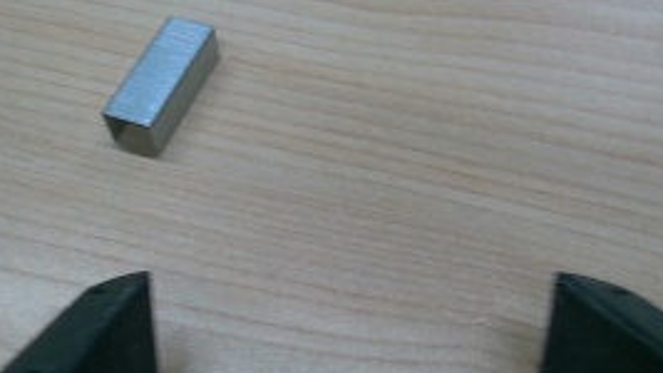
Question: camera to the small grey metal block distance pls
Answer: 124 millimeters

Question: Edge to edge, how wide is the small grey metal block?
Answer: 15 millimeters

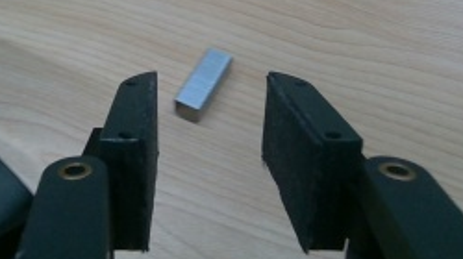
Question: camera to the small grey metal block distance pls
Answer: 181 millimeters

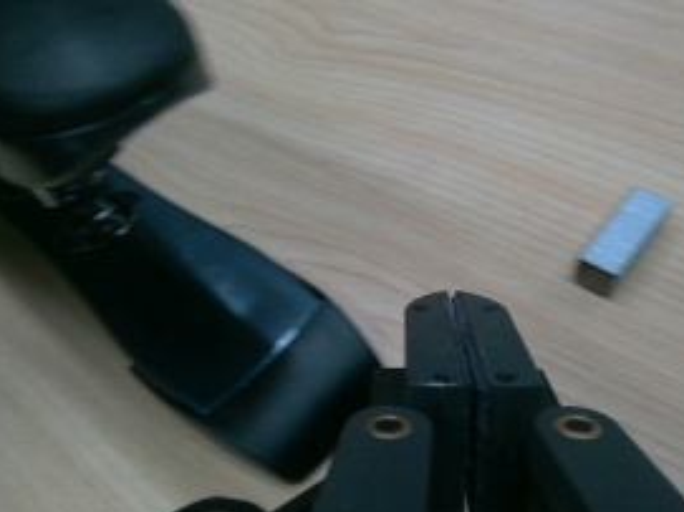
Question: camera to the small grey metal block distance pls
Answer: 158 millimeters

